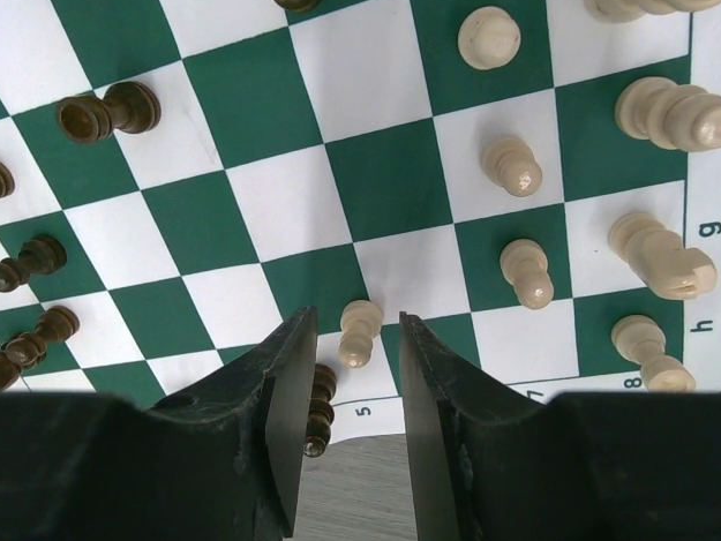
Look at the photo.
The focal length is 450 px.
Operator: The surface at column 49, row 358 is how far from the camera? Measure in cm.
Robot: 21.7 centimetres, roughly.
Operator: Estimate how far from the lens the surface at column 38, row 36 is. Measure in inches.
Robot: Its depth is about 5.9 inches.
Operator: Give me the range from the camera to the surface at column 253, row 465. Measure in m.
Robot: The surface at column 253, row 465 sits about 0.068 metres away.
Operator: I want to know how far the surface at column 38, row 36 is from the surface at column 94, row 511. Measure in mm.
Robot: I'd say 173 millimetres.
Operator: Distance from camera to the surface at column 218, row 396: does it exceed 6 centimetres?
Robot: yes
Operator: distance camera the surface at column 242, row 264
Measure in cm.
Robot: Estimated at 17.7 centimetres.
